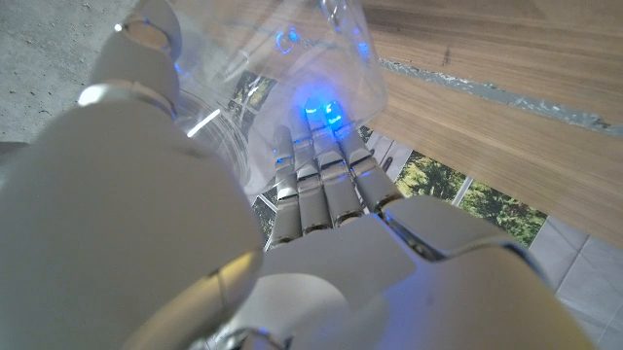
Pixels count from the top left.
<question>Is the separation between the point at [425, 18] and the camera under 420 mm?
[a] No [b] Yes</question>
<answer>[b]</answer>
<question>How far apart are the point at [546, 136] and the point at [394, 70] in real space, point to point?
[a] 612 mm [b] 305 mm [c] 152 mm</question>
<answer>[c]</answer>
<question>What's the z-distance of the point at [546, 136] from the camera?
[a] 1074 mm [b] 349 mm [c] 199 mm [d] 612 mm</question>
<answer>[c]</answer>
<question>What's the distance to the point at [268, 208] from the camera position?
[a] 2676 mm [b] 635 mm [c] 5497 mm [d] 1303 mm</question>
<answer>[b]</answer>
<question>How distant is the point at [425, 18] from the point at [455, 166]?
[a] 312 mm [b] 949 mm [c] 179 mm [d] 544 mm</question>
<answer>[a]</answer>
<question>I'd like to know the distance between the point at [51, 63] and the point at [268, 208].
[a] 936 mm [b] 415 mm [c] 623 mm</question>
<answer>[c]</answer>
